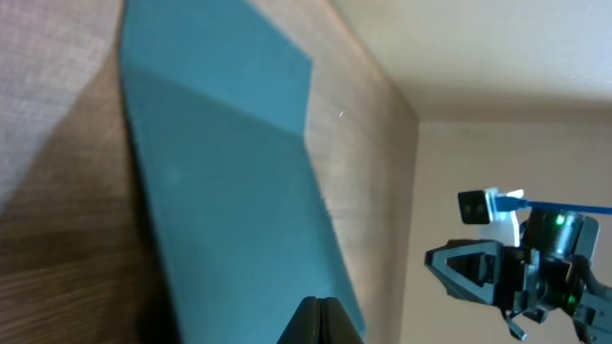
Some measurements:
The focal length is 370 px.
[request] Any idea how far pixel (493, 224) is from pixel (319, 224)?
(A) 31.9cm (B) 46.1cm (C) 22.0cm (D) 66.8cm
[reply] C
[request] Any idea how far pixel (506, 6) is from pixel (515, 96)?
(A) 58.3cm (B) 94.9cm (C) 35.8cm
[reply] C
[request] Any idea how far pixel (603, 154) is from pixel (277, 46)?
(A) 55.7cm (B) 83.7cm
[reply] B
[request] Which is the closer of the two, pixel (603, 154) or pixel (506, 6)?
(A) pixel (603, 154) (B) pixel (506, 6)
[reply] B
